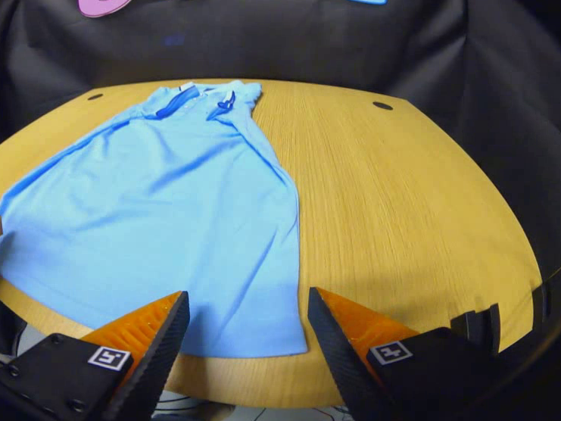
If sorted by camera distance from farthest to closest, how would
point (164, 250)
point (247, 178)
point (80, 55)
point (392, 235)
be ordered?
point (80, 55)
point (247, 178)
point (392, 235)
point (164, 250)

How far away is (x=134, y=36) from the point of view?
433 mm

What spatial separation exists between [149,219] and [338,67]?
689mm

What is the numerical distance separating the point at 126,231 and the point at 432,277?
30.4cm

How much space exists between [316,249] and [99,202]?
0.239 m

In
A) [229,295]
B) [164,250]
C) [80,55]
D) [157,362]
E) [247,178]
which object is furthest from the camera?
[80,55]

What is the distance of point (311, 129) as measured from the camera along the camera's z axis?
1.236 ft

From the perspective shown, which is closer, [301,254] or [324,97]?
[301,254]

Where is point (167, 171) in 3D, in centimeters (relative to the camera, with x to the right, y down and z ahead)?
(-13.2, -5.1, 25.9)

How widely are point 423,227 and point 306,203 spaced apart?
141mm

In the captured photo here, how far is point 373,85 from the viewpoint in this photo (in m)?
0.639

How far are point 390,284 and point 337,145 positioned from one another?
24.2cm

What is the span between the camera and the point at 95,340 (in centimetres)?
7.0

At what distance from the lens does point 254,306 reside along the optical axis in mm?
170

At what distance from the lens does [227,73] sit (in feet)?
1.946

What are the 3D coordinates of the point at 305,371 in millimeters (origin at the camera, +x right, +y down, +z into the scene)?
(23, 129, 135)

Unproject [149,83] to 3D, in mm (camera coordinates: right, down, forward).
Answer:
(-394, -444, 570)

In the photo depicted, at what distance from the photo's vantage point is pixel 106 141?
301 millimetres

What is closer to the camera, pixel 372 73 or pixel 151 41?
pixel 151 41

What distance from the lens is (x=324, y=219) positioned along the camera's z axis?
9.36 inches

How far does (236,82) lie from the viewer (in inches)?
19.97

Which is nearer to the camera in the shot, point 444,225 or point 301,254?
point 301,254

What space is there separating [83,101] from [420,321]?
922 mm
